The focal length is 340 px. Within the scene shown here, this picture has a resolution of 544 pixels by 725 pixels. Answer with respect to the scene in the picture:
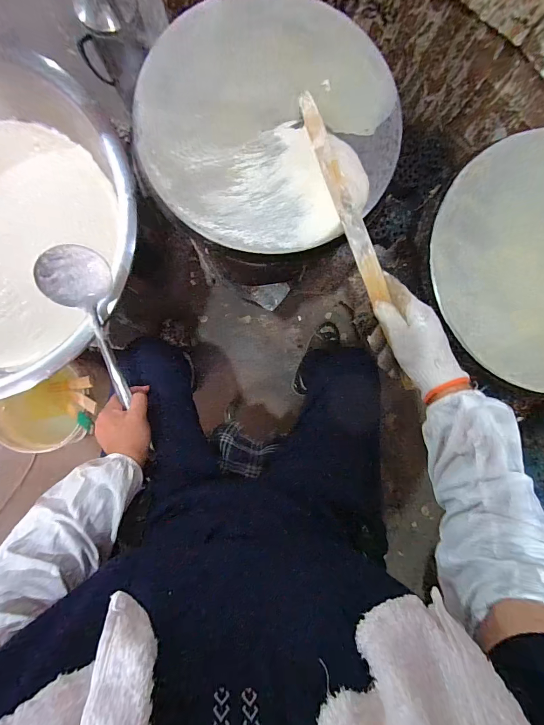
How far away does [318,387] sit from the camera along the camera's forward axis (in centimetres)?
62.6

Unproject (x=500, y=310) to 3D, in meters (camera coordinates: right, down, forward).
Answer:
(0.336, -0.077, 0.492)

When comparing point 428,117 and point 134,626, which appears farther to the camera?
point 428,117

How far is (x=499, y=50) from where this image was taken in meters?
0.835

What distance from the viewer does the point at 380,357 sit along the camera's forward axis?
1.524 feet

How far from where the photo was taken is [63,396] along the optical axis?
1006mm

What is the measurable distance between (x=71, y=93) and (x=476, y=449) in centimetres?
84.6

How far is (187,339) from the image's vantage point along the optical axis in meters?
1.175

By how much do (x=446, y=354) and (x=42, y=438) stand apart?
42.58 inches

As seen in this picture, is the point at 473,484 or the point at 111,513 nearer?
the point at 473,484

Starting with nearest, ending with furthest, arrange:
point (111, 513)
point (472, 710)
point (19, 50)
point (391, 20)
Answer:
point (472, 710) < point (111, 513) < point (19, 50) < point (391, 20)

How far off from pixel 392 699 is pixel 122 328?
809 millimetres

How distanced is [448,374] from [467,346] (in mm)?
134

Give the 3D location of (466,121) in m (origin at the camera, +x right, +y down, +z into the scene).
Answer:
(0.609, -0.752, 1.039)

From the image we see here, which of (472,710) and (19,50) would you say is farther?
(19,50)

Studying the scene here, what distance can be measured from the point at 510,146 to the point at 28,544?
80.8 centimetres

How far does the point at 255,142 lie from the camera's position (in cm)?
49.2

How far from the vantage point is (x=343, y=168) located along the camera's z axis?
18.59 inches

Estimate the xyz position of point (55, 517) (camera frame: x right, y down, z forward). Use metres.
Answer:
(-0.243, 0.174, 0.389)

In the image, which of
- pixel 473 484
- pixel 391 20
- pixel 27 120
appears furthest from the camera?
pixel 391 20

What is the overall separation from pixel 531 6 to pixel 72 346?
1194 mm

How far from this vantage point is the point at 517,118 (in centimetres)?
92.3

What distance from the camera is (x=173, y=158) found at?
1.603 ft
